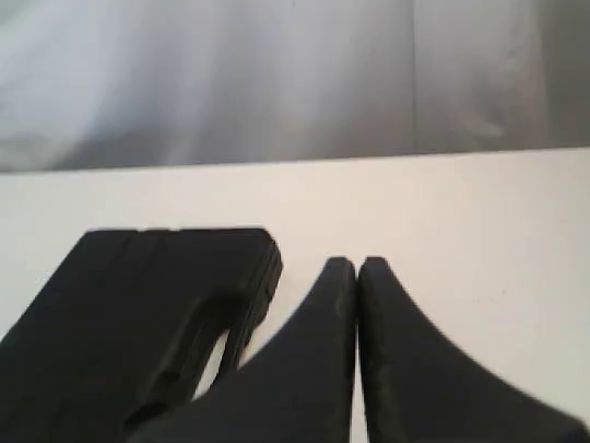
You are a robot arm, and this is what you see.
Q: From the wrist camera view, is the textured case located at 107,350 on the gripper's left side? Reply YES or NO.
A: YES
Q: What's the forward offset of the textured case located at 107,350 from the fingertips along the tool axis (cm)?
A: 27.1 cm
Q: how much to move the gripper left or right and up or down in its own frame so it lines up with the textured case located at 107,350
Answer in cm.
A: left 19.7 cm, then down 21.6 cm
